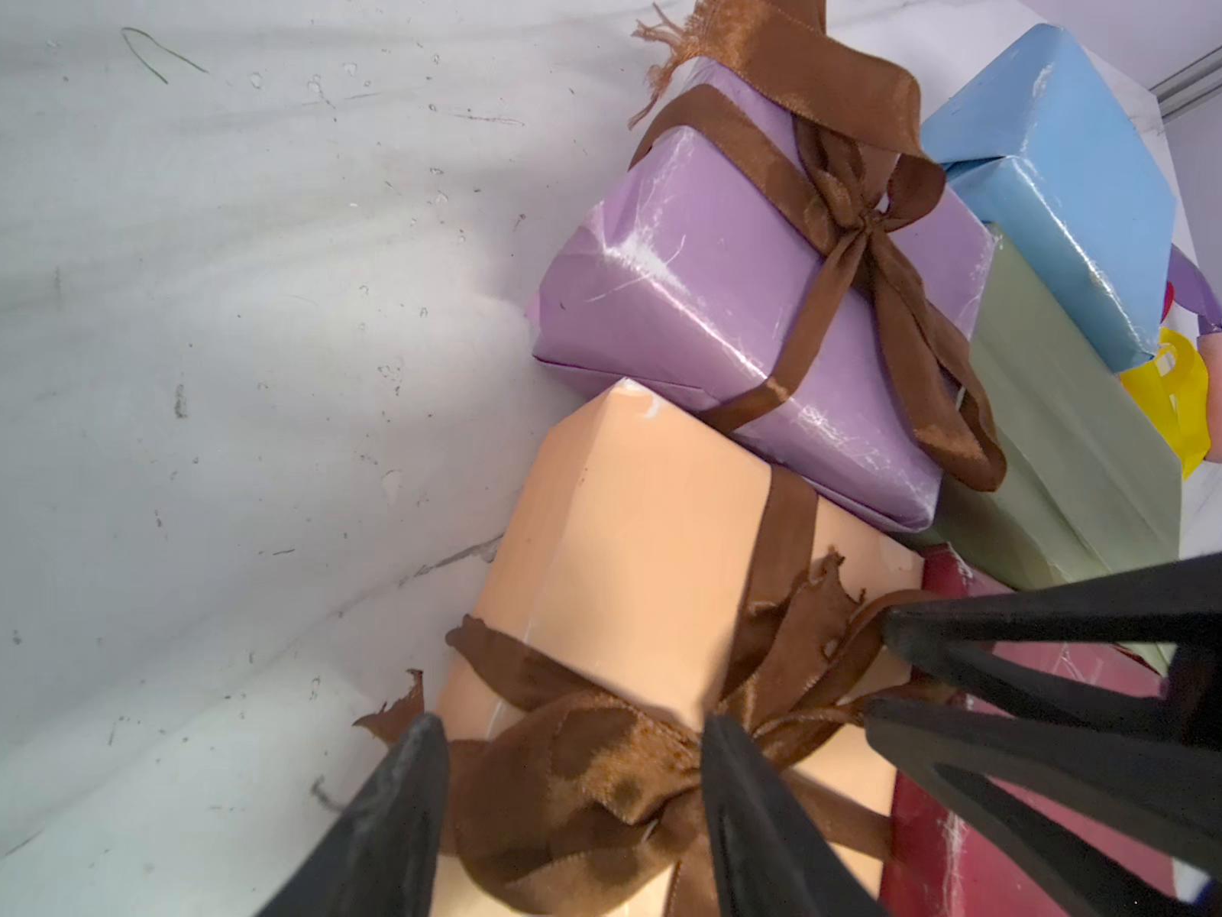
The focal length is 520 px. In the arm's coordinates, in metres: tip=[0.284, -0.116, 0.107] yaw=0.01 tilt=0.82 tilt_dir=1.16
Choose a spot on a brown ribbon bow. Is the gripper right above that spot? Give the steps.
Brown ribbon bow: at (576, 762)
Spot straight below the gripper: (549, 722)
Error right in the image ≈ 0.006 m
Error up in the image ≈ -0.008 m
Image right, in the arm's axes = (cos(yaw), sin(yaw)) = (cos(0.01), sin(0.01)) = (1.000, 0.010)
Image up, in the arm's axes = (-sin(yaw), cos(yaw)) = (-0.010, 1.000)
Move = error right * image right + error up * image up = 0.006 * (1.000, 0.010) + (-0.008) * (-0.010, 1.000) = (0.006, -0.008) m
Target = tip + move = (0.284, -0.116) + (0.006, -0.008) = (0.290, -0.124) m
Length of the move = sqrt(0.006^2 + (-0.008)^2) = 0.010 m
Lined up (within 0.02 m)? 0.010 < 0.02, so yes
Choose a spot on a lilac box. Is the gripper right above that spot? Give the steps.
Lilac box: at (719, 319)
Spot straight below the gripper: (549, 722)
Error right in the image ≈ 0.044 m
Error up in the image ≈ 0.094 m
Image right, in the arm's axes = (cos(yaw), sin(yaw)) = (cos(0.01), sin(0.01)) = (1.000, 0.010)
Image up, in the arm's axes = (-sin(yaw), cos(yaw)) = (-0.010, 1.000)
Move = error right * image right + error up * image up = 0.044 * (1.000, 0.010) + 0.094 * (-0.010, 1.000) = (0.043, 0.094) m
Target = tip + move = (0.284, -0.116) + (0.043, 0.094) = (0.327, -0.022) m
Length of the move = sqrt(0.043^2 + 0.094^2) = 0.103 m
Lined up (within 0.02 m)? 0.103 >= 0.02, so no
